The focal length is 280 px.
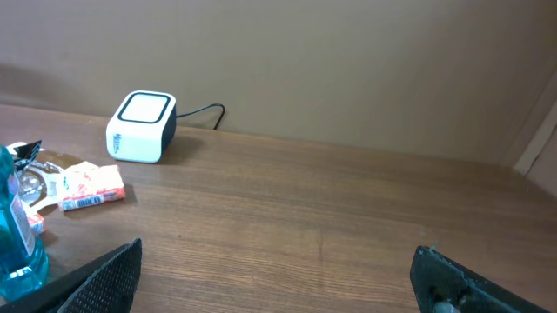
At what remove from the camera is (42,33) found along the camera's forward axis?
1.823 feet

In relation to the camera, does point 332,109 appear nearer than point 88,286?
No

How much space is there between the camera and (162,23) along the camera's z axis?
54.0 cm

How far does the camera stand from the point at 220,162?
507 mm

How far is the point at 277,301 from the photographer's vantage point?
27.9cm

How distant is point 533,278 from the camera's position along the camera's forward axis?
1.136ft

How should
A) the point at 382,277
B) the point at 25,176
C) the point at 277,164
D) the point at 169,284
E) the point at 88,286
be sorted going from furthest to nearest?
the point at 277,164
the point at 25,176
the point at 382,277
the point at 169,284
the point at 88,286

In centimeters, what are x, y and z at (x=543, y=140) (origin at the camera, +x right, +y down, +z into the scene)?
(58.0, -3.3, 60.6)

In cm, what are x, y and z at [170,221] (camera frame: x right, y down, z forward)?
(-13.5, 8.4, 35.9)

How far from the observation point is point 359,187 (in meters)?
0.487

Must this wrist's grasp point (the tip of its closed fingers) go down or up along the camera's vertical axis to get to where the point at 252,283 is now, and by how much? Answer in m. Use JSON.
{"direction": "down", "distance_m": 0.099}

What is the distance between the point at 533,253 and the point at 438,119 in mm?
309

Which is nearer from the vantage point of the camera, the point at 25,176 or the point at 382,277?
the point at 382,277

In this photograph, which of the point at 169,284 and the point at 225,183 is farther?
the point at 225,183

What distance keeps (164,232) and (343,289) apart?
0.710 ft

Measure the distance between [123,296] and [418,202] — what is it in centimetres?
47.6

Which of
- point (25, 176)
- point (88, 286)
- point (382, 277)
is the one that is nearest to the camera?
point (88, 286)

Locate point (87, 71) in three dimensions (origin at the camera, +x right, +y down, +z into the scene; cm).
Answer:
(-39.5, -17.7, 58.7)

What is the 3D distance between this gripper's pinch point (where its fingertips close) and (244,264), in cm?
23.7

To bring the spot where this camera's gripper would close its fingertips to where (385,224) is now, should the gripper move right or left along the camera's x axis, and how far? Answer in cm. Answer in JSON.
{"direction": "right", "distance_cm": 15.9}

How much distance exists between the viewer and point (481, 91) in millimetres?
579

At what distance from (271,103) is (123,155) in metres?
0.302

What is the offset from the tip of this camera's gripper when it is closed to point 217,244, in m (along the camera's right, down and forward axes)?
(-0.069, 0.071, 0.239)

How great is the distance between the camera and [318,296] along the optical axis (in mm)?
289

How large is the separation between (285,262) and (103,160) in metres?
0.350

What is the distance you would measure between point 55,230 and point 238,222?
0.696ft

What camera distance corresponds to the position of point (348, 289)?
0.301 metres
